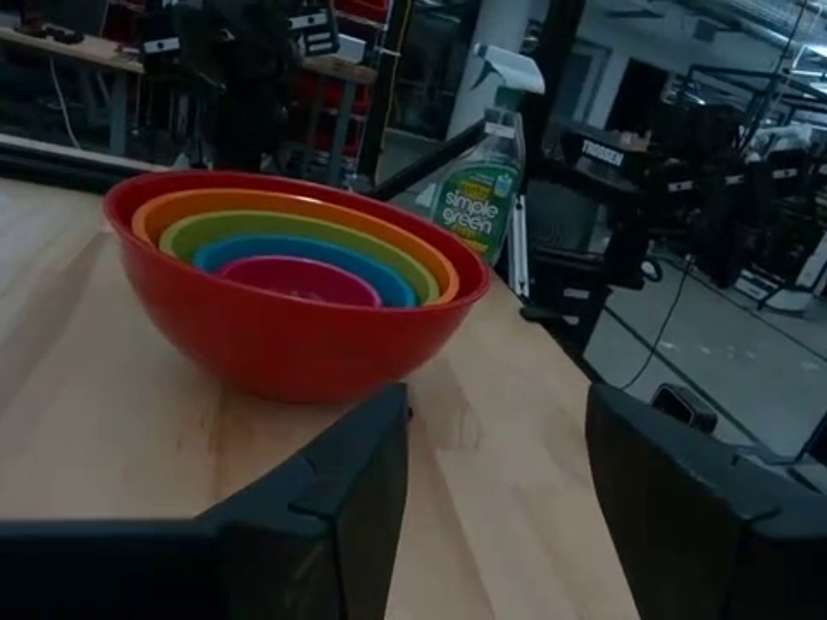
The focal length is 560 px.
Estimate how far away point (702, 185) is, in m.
0.79
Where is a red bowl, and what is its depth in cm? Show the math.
Location: (290, 328)
Opposite edges: (123, 257), (461, 325)
Apparent size = sqrt((461 - 123)^2 + (325 - 257)^2) = 345 px
Real size: about 19.9 cm
Distance from the camera = focal length * real size / apparent size = 560 * 19.9 / 345 = 32.3 cm
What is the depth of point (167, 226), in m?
0.39
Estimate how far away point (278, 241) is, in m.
0.45
